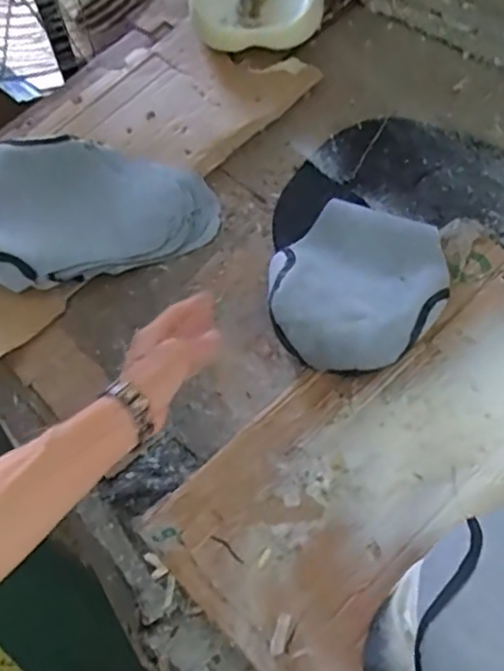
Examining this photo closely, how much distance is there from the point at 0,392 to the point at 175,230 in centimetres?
30.0

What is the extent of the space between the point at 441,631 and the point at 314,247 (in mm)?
473

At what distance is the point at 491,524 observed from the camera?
0.51 meters

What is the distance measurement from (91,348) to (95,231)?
0.15 m

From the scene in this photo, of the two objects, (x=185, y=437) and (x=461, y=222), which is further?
(x=461, y=222)

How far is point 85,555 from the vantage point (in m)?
1.40

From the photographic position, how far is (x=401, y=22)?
3.369ft

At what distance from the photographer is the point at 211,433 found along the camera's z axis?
73.8cm

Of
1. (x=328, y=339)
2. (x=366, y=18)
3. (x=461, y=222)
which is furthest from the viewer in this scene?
(x=366, y=18)

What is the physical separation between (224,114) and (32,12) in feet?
1.26

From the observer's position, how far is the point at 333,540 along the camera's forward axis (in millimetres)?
657

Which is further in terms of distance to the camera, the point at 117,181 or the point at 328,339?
the point at 117,181

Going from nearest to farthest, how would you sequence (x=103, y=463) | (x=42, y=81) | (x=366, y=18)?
(x=103, y=463)
(x=366, y=18)
(x=42, y=81)

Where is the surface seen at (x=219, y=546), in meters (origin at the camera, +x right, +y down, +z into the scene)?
(-0.034, 0.217, 0.661)

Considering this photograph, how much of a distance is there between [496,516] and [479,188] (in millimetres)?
499

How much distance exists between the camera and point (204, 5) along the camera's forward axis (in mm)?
957

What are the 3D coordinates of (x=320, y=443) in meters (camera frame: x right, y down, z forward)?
(0.075, 0.118, 0.703)

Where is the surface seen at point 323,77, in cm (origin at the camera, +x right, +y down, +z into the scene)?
(10.3, -37.2, 94.5)

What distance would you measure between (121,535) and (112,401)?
26.0 cm

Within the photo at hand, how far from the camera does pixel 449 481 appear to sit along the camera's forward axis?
0.67 meters

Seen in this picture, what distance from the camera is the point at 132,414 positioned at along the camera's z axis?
531 mm

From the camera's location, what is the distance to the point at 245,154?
2.954 ft

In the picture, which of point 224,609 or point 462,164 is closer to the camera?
point 224,609
